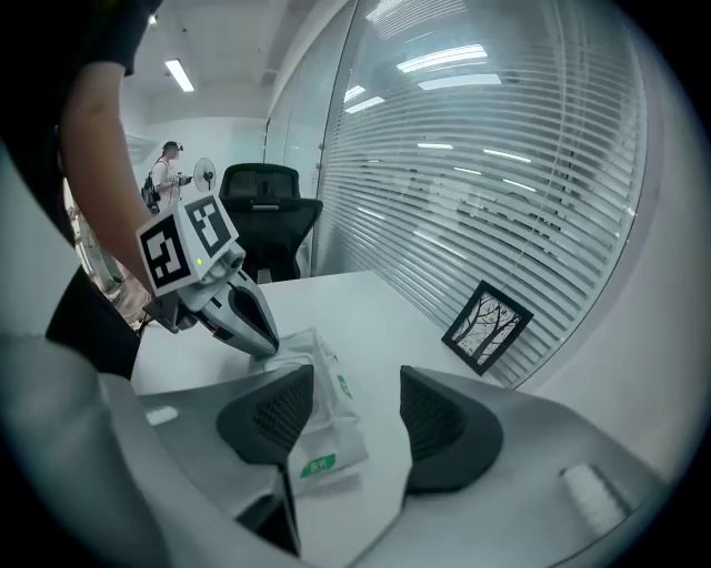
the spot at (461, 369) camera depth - 28.0 cm
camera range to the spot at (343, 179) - 69.2 cm
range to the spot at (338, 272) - 85.8 cm
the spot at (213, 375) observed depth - 18.7 cm
